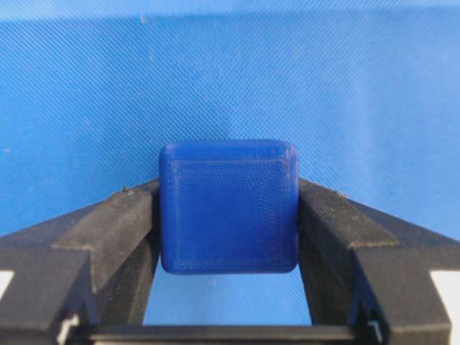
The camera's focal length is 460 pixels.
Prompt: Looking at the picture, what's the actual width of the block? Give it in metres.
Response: Best guess: 0.039 meters.

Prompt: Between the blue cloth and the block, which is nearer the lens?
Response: The block, I think.

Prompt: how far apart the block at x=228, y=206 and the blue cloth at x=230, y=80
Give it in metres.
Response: Roughly 0.069 meters.

